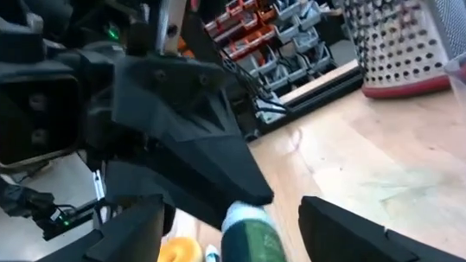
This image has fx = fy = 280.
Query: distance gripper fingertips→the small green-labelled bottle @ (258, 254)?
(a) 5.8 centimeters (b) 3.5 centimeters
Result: b
